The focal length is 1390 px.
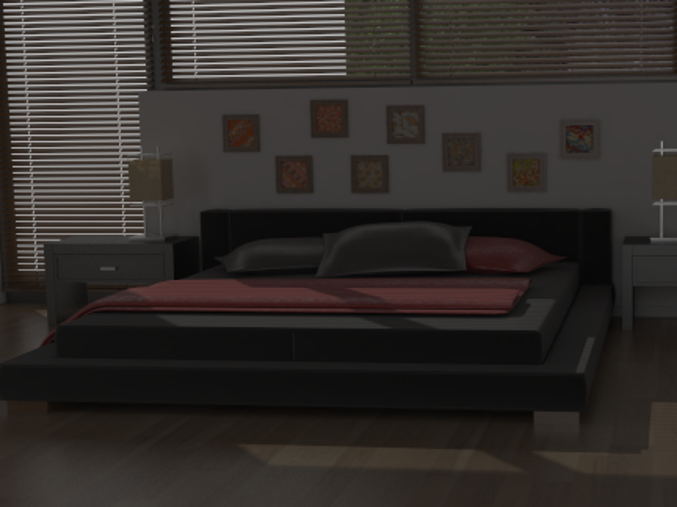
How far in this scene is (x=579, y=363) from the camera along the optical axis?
4925mm

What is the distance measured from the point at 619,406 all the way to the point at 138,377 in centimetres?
177

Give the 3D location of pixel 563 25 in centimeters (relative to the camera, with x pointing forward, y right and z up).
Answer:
(731, 119, 121)

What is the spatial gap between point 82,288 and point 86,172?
738mm

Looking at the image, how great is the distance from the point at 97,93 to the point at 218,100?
2.78 feet

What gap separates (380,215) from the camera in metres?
7.17

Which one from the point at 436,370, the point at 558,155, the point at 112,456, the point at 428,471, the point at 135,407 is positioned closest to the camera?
the point at 428,471

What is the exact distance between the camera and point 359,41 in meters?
7.63

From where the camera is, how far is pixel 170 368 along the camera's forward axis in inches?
201

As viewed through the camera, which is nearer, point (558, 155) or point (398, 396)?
point (398, 396)

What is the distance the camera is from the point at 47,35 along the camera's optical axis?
805cm

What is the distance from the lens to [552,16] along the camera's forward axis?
737 centimetres

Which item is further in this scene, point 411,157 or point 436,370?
point 411,157

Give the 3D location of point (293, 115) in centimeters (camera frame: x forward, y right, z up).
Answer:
(741, -23, 73)

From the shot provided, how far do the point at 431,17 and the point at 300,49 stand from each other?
77 centimetres

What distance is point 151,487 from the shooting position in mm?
4195

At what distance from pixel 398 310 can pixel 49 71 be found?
3.45m

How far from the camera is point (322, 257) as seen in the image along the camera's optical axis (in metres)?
6.74

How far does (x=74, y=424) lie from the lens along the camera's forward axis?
506 cm

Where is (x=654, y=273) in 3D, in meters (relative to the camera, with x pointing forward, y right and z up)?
(6.63, 1.53, -0.09)

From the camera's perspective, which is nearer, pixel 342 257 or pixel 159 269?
pixel 342 257

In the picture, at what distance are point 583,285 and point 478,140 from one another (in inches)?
36.9

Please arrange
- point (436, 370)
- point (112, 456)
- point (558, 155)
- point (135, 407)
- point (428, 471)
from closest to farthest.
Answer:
point (428, 471), point (112, 456), point (436, 370), point (135, 407), point (558, 155)
